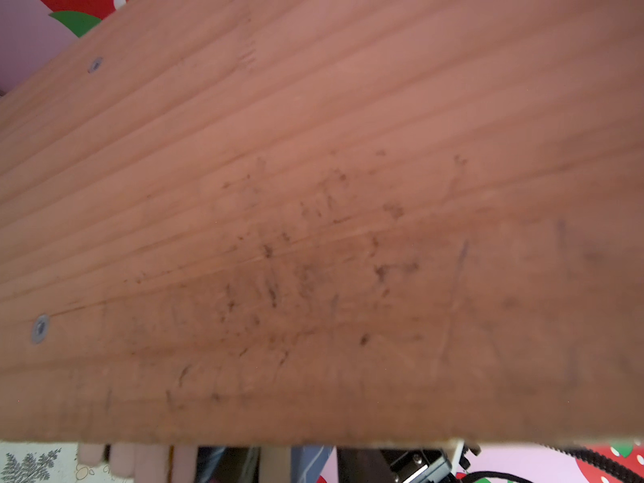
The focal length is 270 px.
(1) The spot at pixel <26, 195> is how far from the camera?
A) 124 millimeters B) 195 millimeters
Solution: A)
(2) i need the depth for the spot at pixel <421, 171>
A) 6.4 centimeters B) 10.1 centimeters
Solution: A)
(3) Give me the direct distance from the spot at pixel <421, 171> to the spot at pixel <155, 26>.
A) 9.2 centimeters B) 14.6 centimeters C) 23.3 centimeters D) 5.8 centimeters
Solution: B)
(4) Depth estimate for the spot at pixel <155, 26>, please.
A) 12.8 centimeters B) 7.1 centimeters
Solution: A)
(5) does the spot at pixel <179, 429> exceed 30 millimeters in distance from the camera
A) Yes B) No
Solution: A)
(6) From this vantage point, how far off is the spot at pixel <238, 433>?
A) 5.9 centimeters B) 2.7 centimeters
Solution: A)
